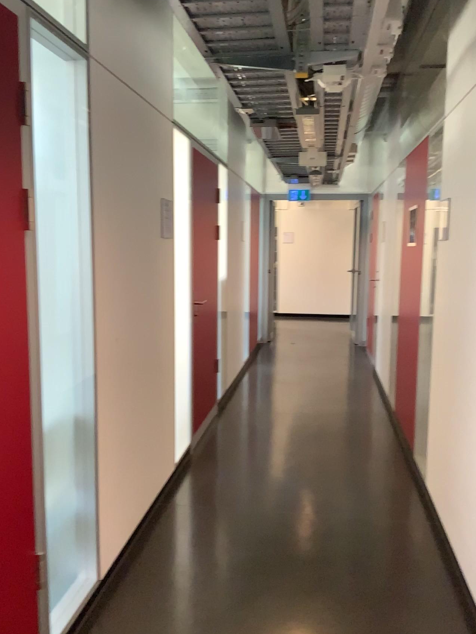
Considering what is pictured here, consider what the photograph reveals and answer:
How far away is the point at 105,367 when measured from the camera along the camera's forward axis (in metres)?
2.48

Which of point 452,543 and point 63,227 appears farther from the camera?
point 452,543

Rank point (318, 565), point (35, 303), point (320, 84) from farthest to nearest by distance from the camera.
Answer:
point (320, 84), point (318, 565), point (35, 303)

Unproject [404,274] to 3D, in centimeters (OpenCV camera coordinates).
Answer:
(118, -30, 421)

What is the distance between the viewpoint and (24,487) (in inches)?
71.7

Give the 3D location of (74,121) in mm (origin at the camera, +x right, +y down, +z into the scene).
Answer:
(-606, -726, 2228)

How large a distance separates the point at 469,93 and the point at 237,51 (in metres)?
1.03

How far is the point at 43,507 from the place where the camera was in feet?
6.65

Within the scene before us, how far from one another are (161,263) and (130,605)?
5.66 feet

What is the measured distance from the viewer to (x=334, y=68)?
113 inches

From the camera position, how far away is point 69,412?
2349 millimetres

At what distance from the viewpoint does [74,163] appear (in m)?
2.24

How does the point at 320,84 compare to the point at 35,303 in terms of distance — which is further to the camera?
the point at 320,84

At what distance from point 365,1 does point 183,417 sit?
2.69 metres

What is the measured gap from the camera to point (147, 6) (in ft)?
9.78

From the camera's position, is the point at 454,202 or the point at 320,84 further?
the point at 320,84

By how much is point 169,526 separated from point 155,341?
97 cm

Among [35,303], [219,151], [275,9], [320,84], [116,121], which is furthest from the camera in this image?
[219,151]

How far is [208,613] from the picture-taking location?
2.37 m

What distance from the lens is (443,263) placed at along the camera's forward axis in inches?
118

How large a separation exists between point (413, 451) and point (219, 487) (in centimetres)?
128

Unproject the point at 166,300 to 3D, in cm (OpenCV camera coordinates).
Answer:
(-41, -10, 348)

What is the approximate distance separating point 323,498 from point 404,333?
1367 millimetres
